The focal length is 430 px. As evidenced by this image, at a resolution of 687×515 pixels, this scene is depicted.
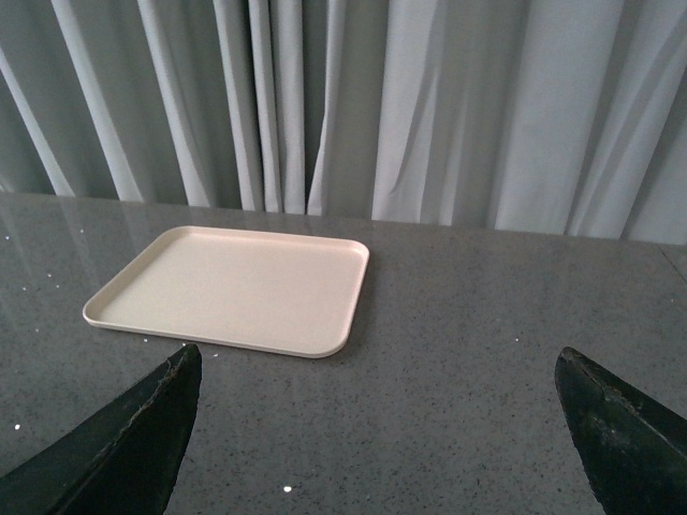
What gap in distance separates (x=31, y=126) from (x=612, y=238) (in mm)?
943

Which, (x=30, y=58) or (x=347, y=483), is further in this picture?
(x=30, y=58)

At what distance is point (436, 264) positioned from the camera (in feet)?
1.905

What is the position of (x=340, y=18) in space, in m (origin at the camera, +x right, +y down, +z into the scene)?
(-0.004, -0.302, 0.525)

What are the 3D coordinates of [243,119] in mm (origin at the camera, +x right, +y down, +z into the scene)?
(-149, -211, 630)

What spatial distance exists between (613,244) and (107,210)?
32.11 inches

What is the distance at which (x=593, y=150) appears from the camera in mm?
559

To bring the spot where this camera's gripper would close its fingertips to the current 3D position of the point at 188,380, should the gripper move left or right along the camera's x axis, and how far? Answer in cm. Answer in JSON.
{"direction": "left", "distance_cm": 4.0}

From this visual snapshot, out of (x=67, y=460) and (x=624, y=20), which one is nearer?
(x=67, y=460)

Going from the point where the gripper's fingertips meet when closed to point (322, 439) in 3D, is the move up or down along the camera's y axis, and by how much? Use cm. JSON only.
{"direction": "down", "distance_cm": 12.4}

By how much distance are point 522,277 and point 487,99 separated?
23.9 cm

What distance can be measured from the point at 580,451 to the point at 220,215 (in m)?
0.685

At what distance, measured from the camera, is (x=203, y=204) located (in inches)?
29.17

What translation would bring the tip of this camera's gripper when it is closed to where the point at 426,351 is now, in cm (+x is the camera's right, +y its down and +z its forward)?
(7.7, 6.9, 33.8)

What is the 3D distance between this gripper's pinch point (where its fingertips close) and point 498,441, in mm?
303

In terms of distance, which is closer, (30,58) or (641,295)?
(641,295)

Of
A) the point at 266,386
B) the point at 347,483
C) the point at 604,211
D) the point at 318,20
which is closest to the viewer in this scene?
the point at 347,483

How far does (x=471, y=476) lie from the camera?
324mm

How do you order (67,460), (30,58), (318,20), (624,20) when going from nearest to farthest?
(67,460), (624,20), (318,20), (30,58)

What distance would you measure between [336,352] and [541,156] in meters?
0.385

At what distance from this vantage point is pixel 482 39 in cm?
51.1

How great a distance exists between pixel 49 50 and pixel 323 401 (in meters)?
0.692

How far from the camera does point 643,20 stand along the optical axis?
0.466 metres

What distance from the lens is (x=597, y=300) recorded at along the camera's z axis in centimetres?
50.9

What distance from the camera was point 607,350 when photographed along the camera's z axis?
0.438 metres

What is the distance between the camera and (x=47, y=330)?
1.534 feet

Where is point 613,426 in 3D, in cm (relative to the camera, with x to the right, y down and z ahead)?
(5.1, 3.1, 8.0)
